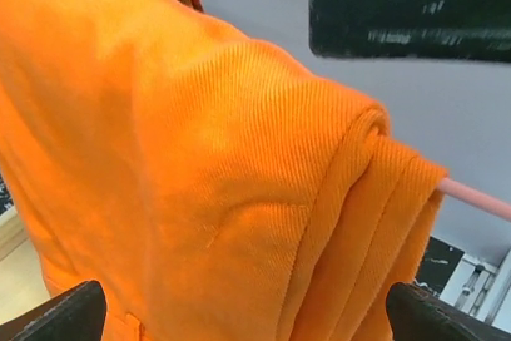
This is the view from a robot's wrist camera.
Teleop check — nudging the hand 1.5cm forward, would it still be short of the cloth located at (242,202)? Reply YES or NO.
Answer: YES.
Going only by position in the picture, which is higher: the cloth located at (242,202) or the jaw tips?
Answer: The cloth located at (242,202).
